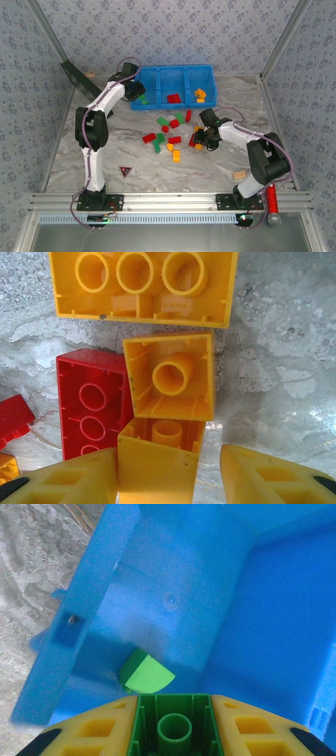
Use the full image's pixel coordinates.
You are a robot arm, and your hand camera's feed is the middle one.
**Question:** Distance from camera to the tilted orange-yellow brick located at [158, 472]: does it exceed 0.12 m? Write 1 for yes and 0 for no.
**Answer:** 0

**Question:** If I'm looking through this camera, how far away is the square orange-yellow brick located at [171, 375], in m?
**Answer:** The square orange-yellow brick located at [171, 375] sits about 0.086 m away.

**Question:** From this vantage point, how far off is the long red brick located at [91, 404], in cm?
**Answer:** It's roughly 9.1 cm from the lens.

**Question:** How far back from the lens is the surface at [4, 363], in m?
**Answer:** It's roughly 0.126 m from the lens.

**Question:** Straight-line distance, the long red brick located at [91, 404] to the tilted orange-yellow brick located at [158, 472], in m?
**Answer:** Best guess: 0.041 m.

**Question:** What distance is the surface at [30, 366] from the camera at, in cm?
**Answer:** Estimated at 12.1 cm.

